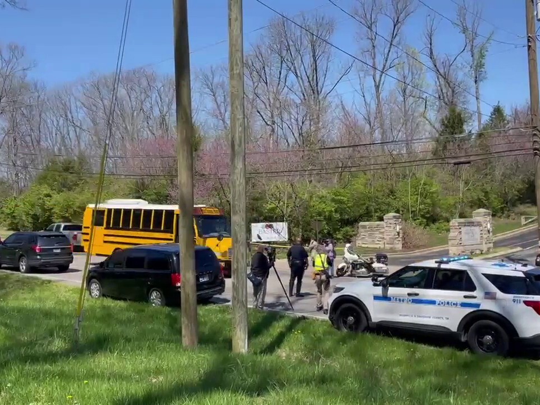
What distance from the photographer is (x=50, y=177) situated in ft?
184

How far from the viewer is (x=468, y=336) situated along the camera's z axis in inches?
421

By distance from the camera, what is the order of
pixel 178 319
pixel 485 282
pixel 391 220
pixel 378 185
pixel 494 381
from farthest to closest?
pixel 378 185 > pixel 391 220 > pixel 178 319 > pixel 485 282 > pixel 494 381

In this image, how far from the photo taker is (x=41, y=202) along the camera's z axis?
168 ft

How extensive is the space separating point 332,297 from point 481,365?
13.2 ft

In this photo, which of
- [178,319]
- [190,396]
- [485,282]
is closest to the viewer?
[190,396]

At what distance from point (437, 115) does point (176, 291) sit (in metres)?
48.0

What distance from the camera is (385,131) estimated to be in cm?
5728

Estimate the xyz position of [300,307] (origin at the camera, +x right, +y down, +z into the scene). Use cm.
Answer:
(83, 283, 1647)

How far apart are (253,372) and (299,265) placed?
38.4 feet

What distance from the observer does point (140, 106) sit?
66.4 metres

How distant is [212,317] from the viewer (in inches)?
518

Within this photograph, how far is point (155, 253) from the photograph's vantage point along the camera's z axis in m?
15.7

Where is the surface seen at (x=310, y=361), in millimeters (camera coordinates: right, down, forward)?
(573, 2266, 8675)

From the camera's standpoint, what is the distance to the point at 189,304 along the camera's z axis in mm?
9061

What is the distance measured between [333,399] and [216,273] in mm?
11387

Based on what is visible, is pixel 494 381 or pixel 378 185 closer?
pixel 494 381

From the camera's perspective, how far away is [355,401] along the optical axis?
5064 mm

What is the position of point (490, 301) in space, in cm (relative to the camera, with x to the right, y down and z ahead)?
(380, 172, 1046)

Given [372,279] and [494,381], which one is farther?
[372,279]

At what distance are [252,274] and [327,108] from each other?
42325 millimetres

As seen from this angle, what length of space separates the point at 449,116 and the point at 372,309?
1698 inches

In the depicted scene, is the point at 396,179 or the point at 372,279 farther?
the point at 396,179
